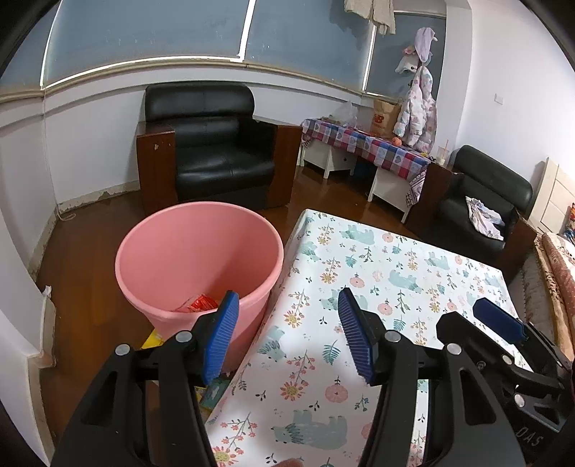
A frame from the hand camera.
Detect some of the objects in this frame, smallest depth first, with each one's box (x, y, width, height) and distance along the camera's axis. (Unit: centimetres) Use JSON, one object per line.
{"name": "bed", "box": [206, 210, 322, 257], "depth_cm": 17.1}
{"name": "pink plastic bucket", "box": [115, 202, 168, 170], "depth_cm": 35.1}
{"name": "red plastic wrapper", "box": [173, 294, 45, 19], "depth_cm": 38.9}
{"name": "black leather armchair", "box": [145, 82, 130, 128], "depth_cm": 117.0}
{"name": "plaid tablecloth", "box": [302, 119, 128, 62], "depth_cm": 136.6}
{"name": "white cloth", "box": [394, 66, 43, 88], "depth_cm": 140.8}
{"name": "brown paper bag", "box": [371, 99, 31, 39], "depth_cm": 159.2}
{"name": "clear plastic bag", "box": [330, 101, 28, 27], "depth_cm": 177.3}

